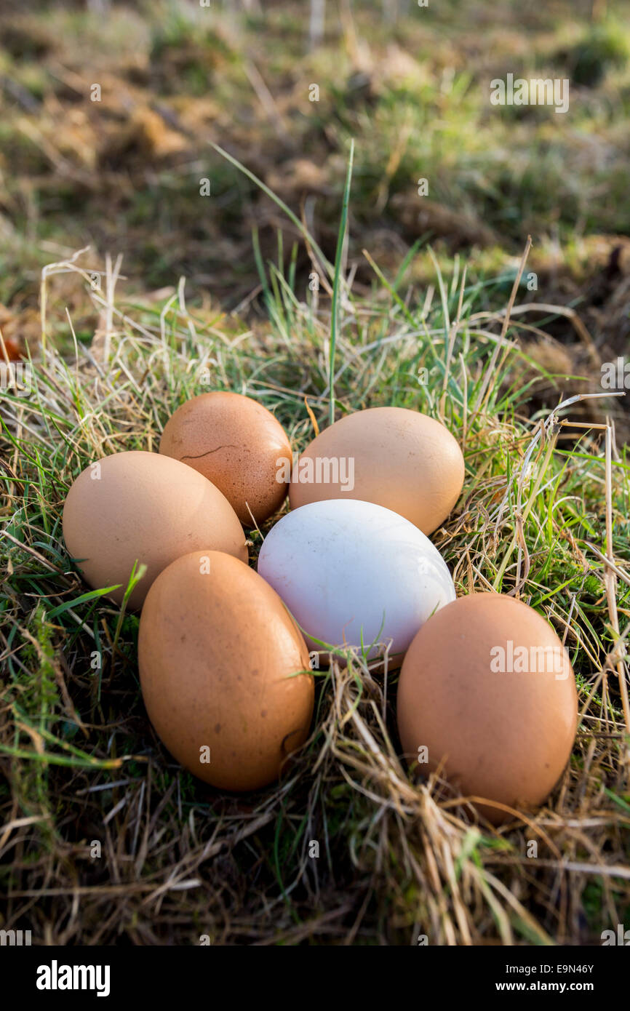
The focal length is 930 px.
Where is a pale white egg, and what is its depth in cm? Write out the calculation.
Location: (355, 573)
Edge pixels: (264, 543), (444, 604)
Span in pixels = √((444 − 264)² + (604 − 543)²) = 190 px
Actual span ≈ 4.8 cm
Distance = focal length × actual span / span in pixels = 930 × 4.8 / 190 = 23.5 cm
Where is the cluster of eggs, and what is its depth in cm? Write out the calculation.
Location: (318, 598)
Edge pixels: (87, 469), (572, 740)
Span in pixels = √((572 − 87)² + (740 − 469)²) = 556 px
Actual span ≈ 14.0 cm
Distance = focal length × actual span / span in pixels = 930 × 14.0 / 556 = 23.4 cm
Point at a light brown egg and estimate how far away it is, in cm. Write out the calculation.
Location: (222, 670)
Edge pixels: (192, 553), (254, 788)
Span in pixels = √((254 − 192)² + (788 − 553)²) = 243 px
Actual span ≈ 5.6 cm
Distance = focal length × actual span / span in pixels = 930 × 5.6 / 243 = 21.4 cm
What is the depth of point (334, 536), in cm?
23.9
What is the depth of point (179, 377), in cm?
31.9
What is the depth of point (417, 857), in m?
0.197
